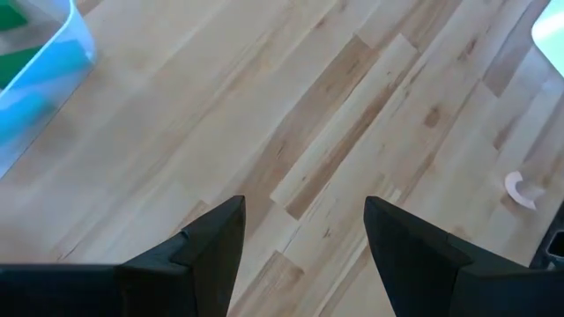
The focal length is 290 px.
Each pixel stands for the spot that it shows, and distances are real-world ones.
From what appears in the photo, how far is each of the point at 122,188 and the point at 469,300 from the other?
0.31 m

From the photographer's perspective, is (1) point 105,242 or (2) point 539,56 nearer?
(1) point 105,242

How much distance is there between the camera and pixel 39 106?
0.27 meters

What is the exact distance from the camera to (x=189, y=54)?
1.026 ft

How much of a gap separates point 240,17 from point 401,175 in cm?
27.8

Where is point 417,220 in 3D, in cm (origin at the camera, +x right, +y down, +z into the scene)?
(4.0, 1.8, 8.4)

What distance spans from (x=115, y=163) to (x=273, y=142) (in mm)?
167

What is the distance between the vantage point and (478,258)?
0.208 feet

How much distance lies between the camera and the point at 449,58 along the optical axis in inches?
15.72

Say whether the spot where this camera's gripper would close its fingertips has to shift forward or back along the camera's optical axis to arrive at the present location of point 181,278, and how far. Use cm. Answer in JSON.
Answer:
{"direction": "back", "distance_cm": 5.8}

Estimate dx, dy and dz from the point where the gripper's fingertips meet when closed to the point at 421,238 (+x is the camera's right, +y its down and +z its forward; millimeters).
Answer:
(25, 1, -36)

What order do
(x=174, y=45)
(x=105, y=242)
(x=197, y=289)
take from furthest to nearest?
(x=174, y=45), (x=105, y=242), (x=197, y=289)

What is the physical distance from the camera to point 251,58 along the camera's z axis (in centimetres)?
33.0

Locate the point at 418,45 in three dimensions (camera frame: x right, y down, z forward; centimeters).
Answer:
(18.4, -15.9, 38.8)

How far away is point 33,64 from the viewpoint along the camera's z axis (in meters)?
0.22

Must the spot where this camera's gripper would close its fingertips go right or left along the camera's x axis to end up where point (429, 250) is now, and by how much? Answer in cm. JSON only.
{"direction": "right", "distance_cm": 2.6}

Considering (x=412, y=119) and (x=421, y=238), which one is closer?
(x=421, y=238)

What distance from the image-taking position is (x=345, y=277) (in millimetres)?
344

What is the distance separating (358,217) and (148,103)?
27.3 centimetres

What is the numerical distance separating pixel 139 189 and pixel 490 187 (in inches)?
18.03

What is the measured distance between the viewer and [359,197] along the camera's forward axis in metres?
0.35

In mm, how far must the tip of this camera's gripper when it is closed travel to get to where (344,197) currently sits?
249

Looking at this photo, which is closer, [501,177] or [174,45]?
[174,45]

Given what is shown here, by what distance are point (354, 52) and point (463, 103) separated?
17.9cm

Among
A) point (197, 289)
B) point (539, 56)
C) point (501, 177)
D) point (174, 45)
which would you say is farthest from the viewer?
point (539, 56)

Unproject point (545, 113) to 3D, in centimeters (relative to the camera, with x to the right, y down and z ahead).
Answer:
(40.5, -7.5, 43.8)

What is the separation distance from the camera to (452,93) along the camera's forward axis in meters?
0.40
